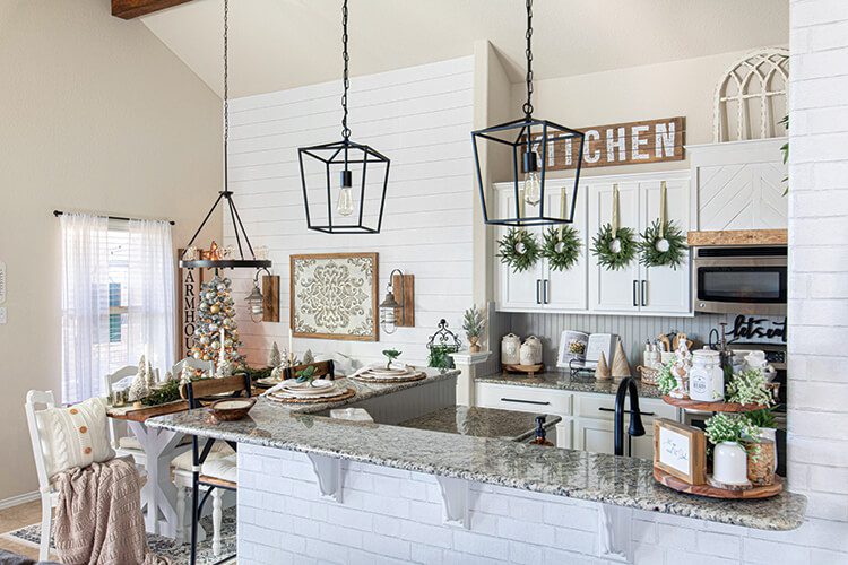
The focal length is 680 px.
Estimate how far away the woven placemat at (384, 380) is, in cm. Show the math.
Endpoints: (352, 379), (426, 375)
True size ≈ 36.8 cm
Size in the image = √((426 − 352)² + (379 − 375)²) = 74 px
Depth = focal length × true size / size in the image = 680 × 36.8 / 74 = 338.2 cm
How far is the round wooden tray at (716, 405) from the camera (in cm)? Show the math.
Endpoints: (662, 399), (768, 408)
True size ≈ 27.0 cm
Size in the image = √((768 − 662)² + (408 − 399)²) = 106 px
Depth = focal length × true size / size in the image = 680 × 27.0 / 106 = 173.2 cm
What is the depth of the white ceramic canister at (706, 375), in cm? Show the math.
Endpoints: (705, 349), (706, 402)
True size ≈ 13.7 cm
Size in the image = √((706 − 705)² + (402 − 349)²) = 53 px
Depth = focal length × true size / size in the image = 680 × 13.7 / 53 = 175.8 cm
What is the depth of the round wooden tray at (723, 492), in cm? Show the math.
Endpoints: (654, 479), (783, 490)
True size ≈ 32.3 cm
Size in the image = √((783 − 654)² + (490 − 479)²) = 129 px
Depth = focal length × true size / size in the image = 680 × 32.3 / 129 = 170.3 cm
